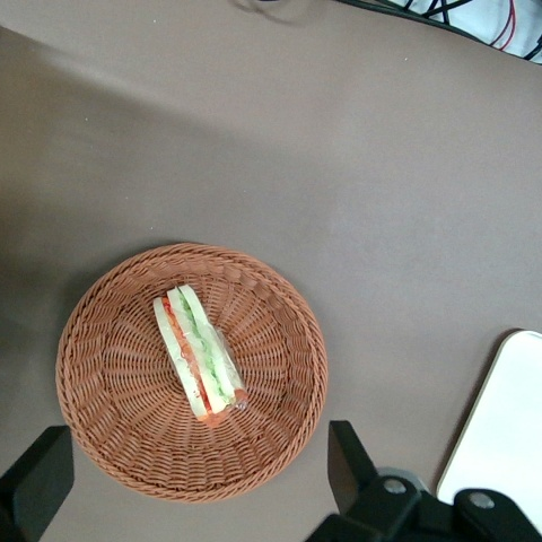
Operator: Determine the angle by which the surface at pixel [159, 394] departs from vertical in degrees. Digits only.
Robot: 85
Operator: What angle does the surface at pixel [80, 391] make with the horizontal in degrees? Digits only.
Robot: 60
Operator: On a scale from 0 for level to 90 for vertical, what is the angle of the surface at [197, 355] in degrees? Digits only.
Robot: 46
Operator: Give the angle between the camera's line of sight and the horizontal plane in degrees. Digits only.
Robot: 82
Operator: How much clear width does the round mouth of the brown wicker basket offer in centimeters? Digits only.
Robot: 27.5
